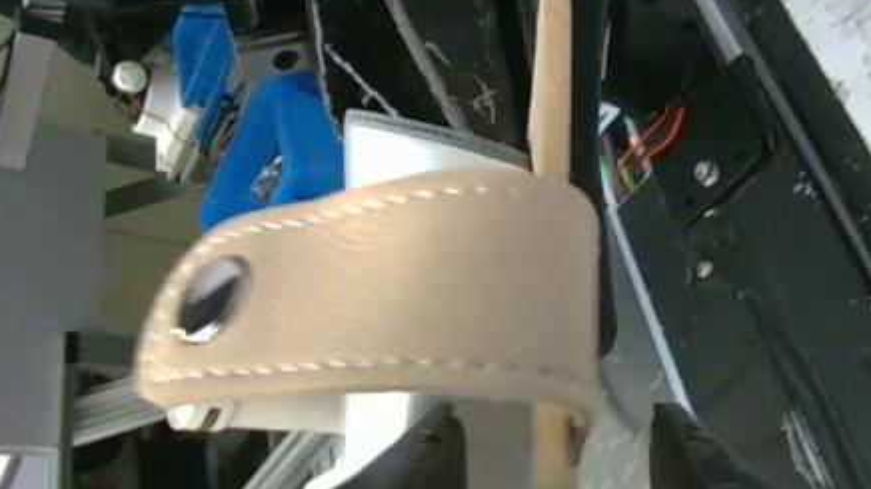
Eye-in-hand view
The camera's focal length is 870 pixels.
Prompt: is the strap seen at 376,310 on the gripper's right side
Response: No

